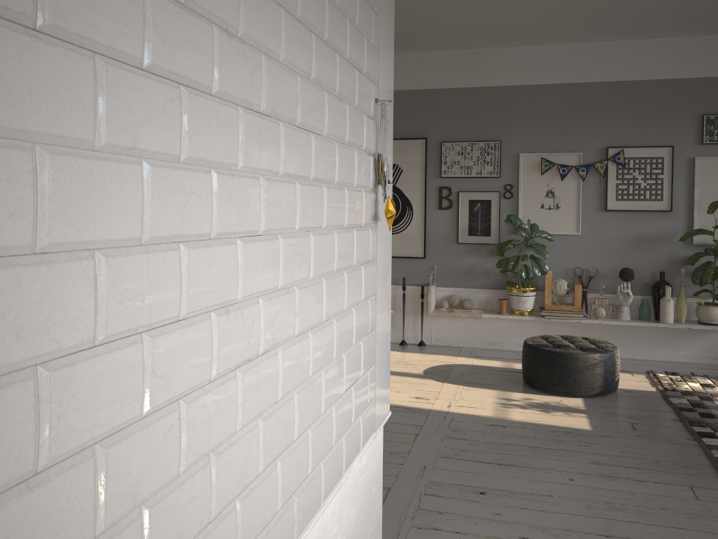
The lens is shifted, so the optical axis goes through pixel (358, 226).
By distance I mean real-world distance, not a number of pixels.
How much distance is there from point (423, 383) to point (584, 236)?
7.46 feet

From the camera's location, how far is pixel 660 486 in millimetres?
3122

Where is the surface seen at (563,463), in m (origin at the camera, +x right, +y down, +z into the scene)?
(1.12, 1.29, 3.39)

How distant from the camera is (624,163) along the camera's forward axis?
5842 millimetres

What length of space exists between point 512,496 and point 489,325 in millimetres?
3315

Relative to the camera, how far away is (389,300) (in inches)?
92.3

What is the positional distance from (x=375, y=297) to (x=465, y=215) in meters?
4.25

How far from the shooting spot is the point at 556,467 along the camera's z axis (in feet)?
11.0

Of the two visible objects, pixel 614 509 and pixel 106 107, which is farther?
pixel 614 509

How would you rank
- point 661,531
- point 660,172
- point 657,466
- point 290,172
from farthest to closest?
point 660,172 → point 657,466 → point 661,531 → point 290,172

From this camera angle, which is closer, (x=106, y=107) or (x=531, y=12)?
(x=106, y=107)

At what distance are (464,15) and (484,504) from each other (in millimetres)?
3811

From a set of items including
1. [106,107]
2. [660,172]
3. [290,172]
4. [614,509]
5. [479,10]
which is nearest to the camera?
[106,107]

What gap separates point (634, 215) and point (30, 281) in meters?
5.99

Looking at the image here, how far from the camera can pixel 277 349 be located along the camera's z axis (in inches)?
51.8

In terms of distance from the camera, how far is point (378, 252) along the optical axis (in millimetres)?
2169

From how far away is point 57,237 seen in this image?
2.27 ft

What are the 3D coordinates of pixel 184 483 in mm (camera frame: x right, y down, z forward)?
(-269, 397, 959)

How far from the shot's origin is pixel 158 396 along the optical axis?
886 millimetres

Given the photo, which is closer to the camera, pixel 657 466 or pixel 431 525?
pixel 431 525

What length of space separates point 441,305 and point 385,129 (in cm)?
435

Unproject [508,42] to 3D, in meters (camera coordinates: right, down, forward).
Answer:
(1.44, -1.77, 5.96)

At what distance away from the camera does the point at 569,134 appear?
19.7ft
